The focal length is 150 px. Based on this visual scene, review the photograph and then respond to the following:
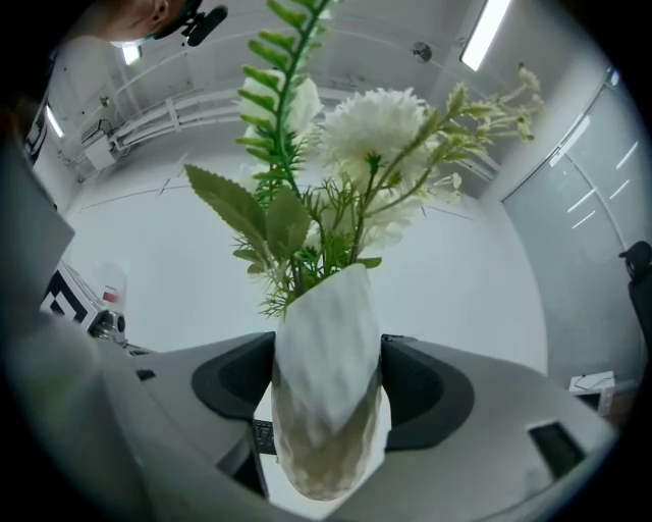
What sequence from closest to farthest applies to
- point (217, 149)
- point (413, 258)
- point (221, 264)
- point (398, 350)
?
point (398, 350), point (221, 264), point (413, 258), point (217, 149)

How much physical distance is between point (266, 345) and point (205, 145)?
2.61 meters

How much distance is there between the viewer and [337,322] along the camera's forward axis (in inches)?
2.65

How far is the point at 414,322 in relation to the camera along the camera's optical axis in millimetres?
939

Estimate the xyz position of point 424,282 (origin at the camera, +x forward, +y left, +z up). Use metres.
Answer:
(1.084, -0.764, -0.189)

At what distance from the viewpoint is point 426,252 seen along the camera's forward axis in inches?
47.96

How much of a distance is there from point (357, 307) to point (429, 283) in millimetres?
1303

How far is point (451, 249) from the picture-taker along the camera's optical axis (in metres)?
1.29

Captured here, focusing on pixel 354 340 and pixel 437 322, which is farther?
pixel 437 322

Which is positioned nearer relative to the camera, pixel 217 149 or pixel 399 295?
pixel 399 295

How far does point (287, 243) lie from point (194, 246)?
4.453 feet

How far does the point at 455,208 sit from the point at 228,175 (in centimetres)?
272.7

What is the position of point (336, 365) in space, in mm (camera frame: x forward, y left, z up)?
(64, -5, -50)

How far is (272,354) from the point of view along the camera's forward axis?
75 millimetres

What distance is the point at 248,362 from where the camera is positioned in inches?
2.21

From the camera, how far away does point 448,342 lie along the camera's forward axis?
2.927ft

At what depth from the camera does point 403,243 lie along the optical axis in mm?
1223
